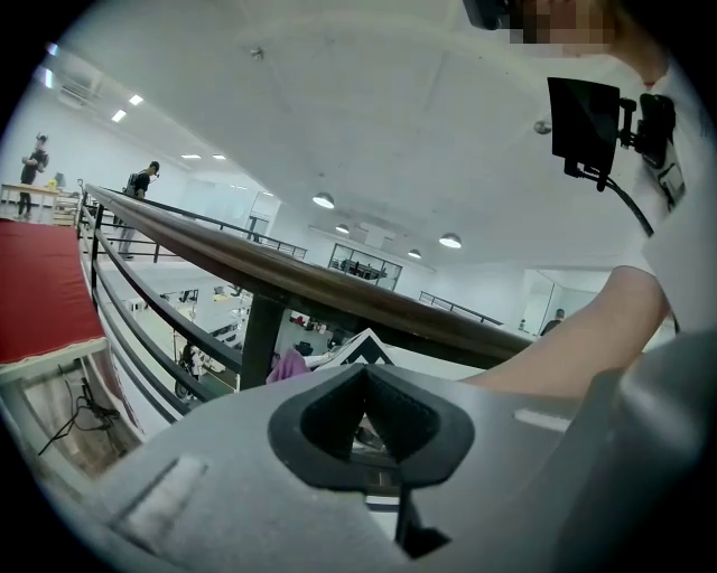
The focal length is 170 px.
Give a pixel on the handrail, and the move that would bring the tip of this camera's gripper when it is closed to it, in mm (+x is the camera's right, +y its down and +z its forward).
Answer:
[336, 293], offset (-42, -35, 130)

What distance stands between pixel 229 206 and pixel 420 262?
7871 mm

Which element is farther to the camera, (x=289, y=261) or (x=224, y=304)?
(x=224, y=304)

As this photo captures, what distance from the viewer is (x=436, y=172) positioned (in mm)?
3035

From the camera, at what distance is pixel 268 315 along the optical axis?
25.7 cm

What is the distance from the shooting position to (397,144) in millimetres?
2711

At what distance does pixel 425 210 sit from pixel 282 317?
5220 millimetres

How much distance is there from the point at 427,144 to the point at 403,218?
310.2cm

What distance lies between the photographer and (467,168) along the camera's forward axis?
2.552 metres

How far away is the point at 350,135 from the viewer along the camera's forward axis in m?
2.787

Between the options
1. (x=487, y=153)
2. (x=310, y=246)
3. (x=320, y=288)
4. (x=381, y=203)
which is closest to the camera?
(x=320, y=288)

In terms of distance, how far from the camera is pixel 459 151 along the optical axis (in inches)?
89.90

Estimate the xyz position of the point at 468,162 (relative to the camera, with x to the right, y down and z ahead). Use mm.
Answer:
(2006, -2186, 2417)

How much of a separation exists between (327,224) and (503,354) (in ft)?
25.360

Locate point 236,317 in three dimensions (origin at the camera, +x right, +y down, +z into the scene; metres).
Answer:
(-3.595, 1.066, 4.248)

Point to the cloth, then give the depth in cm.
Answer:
(289, 365), 24.7 cm

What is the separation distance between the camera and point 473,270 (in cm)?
438.2

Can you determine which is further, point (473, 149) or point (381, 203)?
point (381, 203)

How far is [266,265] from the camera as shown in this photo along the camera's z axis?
0.782 ft
